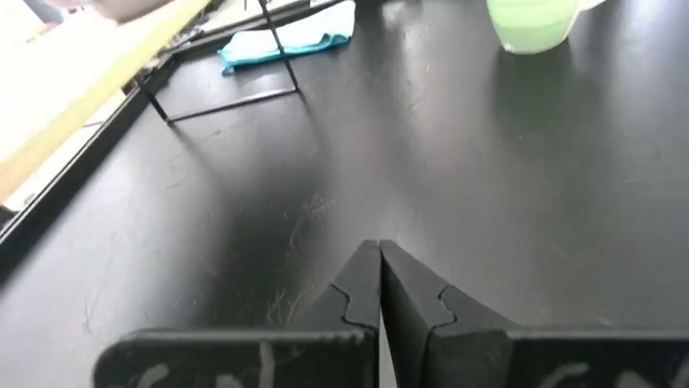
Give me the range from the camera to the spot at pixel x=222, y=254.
0.281 m

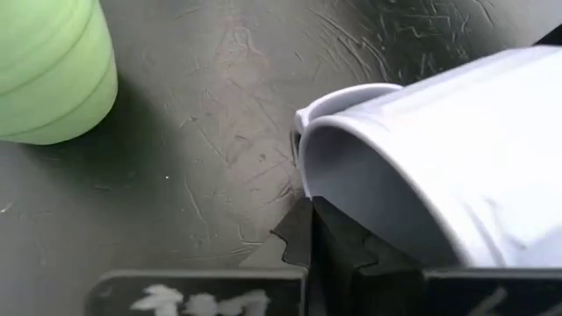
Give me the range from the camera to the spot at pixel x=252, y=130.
0.155 m

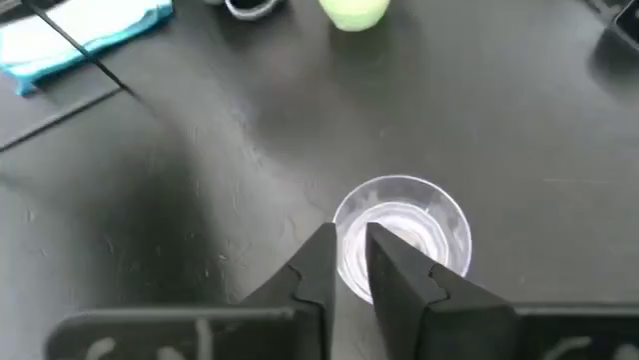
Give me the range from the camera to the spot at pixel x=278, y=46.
0.339 m

